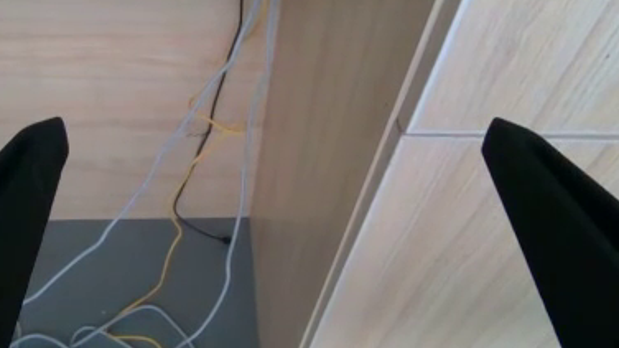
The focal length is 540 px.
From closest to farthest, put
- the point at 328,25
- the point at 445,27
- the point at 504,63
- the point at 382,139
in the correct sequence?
1. the point at 445,27
2. the point at 504,63
3. the point at 382,139
4. the point at 328,25

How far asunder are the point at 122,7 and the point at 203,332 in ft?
2.12

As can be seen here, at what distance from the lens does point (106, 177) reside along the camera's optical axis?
42.91 inches

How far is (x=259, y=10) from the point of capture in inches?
32.22

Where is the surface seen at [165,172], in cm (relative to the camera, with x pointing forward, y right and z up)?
(109.9, -30.0, 0.1)

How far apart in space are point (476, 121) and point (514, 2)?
11.3cm

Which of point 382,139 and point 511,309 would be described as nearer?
point 382,139

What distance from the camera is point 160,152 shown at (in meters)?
1.05

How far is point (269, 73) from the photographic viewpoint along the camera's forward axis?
92.1 centimetres

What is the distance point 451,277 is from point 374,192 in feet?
0.58

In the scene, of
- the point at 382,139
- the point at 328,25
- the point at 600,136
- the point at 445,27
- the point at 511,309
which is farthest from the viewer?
the point at 511,309

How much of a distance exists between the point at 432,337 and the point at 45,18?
72.0 centimetres

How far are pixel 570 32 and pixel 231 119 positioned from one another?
27.86 inches

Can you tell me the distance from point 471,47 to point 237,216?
3.070ft

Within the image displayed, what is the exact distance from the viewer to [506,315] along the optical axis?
67.0cm

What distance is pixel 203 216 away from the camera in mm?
1228

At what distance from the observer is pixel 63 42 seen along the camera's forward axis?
0.83 meters

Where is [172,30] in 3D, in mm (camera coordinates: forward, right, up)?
(843, -221, 229)

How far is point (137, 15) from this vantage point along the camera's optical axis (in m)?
0.81

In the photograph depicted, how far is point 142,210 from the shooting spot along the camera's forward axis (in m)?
1.18

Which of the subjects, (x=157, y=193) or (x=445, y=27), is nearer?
(x=445, y=27)

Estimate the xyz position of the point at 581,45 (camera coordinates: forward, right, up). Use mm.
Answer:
(379, 177, 85)

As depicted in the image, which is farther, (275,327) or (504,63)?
(275,327)
